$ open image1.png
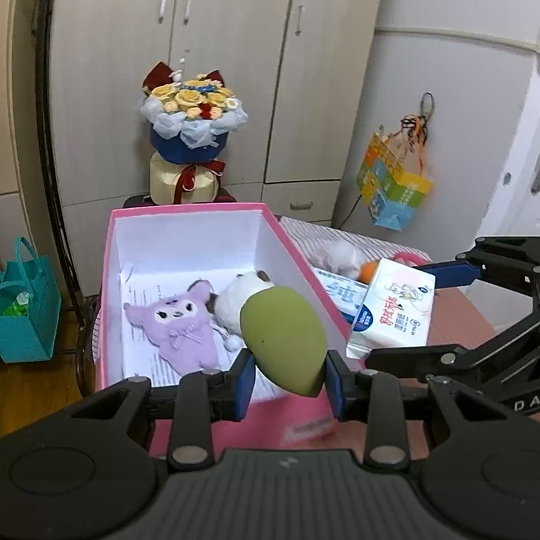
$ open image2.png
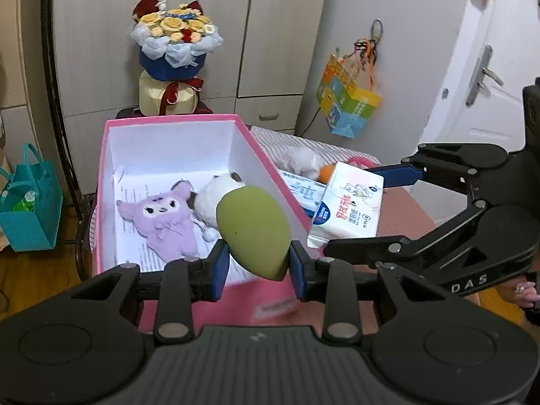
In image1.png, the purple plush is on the left.
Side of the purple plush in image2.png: left.
